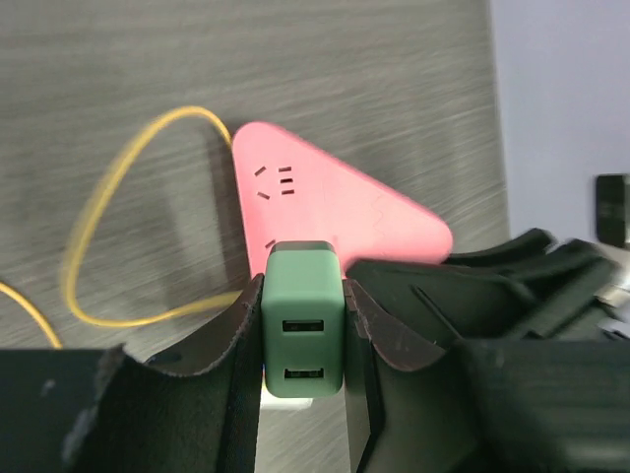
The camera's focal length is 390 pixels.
1. Does the pale green USB plug measure narrower than 60 mm?
[a] Yes
[b] No
a
2. what's the camera-frame offset from the pale green USB plug at (302, 304) to the pink triangular socket at (300, 194) (left/right, up/down, forward/back)?
[a] left by 4 mm, up by 44 mm, forward by 96 mm
[b] left by 4 mm, down by 44 mm, forward by 96 mm
a
